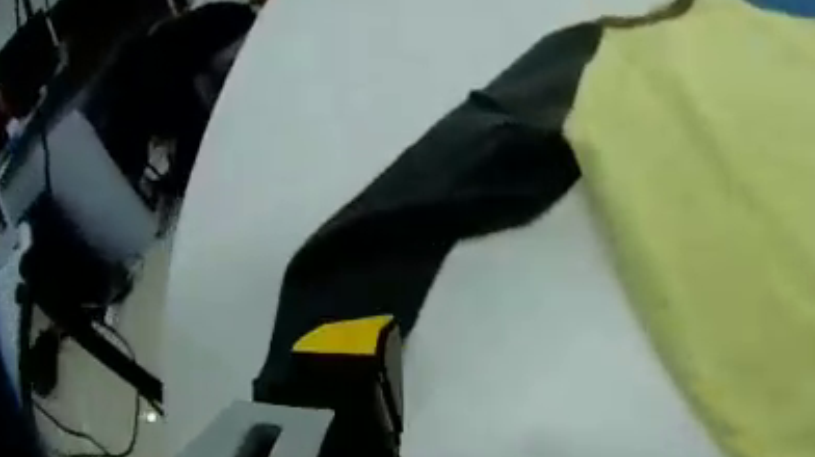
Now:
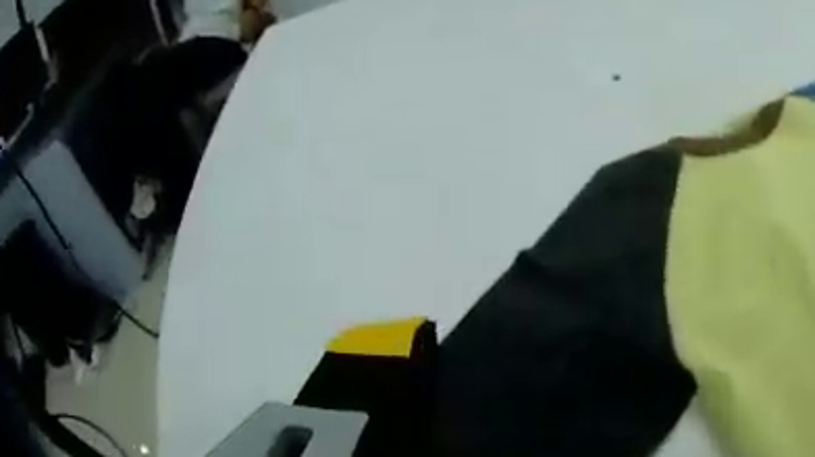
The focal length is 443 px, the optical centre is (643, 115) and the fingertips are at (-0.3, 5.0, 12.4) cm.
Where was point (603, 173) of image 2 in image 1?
[542, 41]
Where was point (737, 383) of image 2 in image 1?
[614, 170]
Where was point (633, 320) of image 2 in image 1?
[545, 123]
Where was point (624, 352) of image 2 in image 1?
[534, 140]
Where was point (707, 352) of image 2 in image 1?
[597, 146]
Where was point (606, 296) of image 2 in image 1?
[529, 110]
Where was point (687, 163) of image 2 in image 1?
[607, 32]
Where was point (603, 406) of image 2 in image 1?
[512, 175]
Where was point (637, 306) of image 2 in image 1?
[551, 115]
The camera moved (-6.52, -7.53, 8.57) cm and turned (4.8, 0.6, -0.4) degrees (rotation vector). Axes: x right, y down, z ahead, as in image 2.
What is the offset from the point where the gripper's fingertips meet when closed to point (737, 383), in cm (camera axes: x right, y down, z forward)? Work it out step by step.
In image 1: (614, 170)
Lens distortion: too large to triangulate
Depth by eye ≈ 17.1 cm
Right of the camera ≈ 4.2 cm
Down from the camera ≈ 12.2 cm
Offset = (right, down, depth) - fingertips = (4.2, 12.2, 17.1) - (-0.3, 5.0, 12.4) = (4.5, 7.2, 4.7) cm
Would closing now pinch that exact spot? no
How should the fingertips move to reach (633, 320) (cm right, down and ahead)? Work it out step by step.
In image 1: (545, 123)
Lens distortion: too large to triangulate
Depth by eye ≈ 20.7 cm
Right of the camera ≈ -0.5 cm
Down from the camera ≈ 10.4 cm
Offset = (right, down, depth) - fingertips = (-0.5, 10.4, 20.7) - (-0.3, 5.0, 12.4) = (-0.2, 5.4, 8.3) cm
Would closing now pinch that exact spot? no
